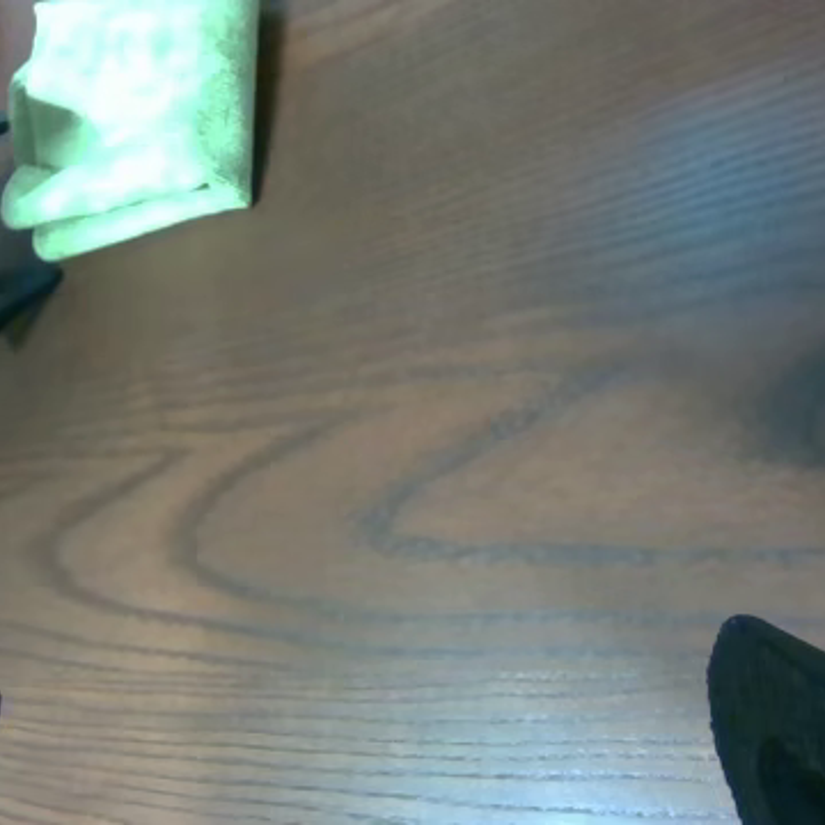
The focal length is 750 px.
Give the depth of the cloth located at <131, 90> relative to the camera. I need it in cm. Round it. Write numbers in words.
=> thirty-seven centimetres
How much left-right adjustment before the fingers are lined up with the cloth located at <131, 90> (cm)? Round it. Write numbers in words.
=> left ten centimetres
